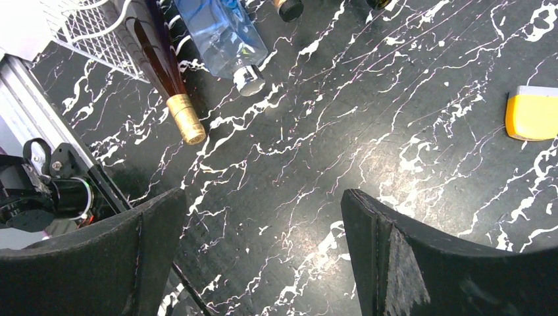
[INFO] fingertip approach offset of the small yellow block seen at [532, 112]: 135 millimetres
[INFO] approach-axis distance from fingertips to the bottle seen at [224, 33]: 243 millimetres
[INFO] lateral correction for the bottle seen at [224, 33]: Left
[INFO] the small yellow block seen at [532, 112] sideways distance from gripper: 265 millimetres right
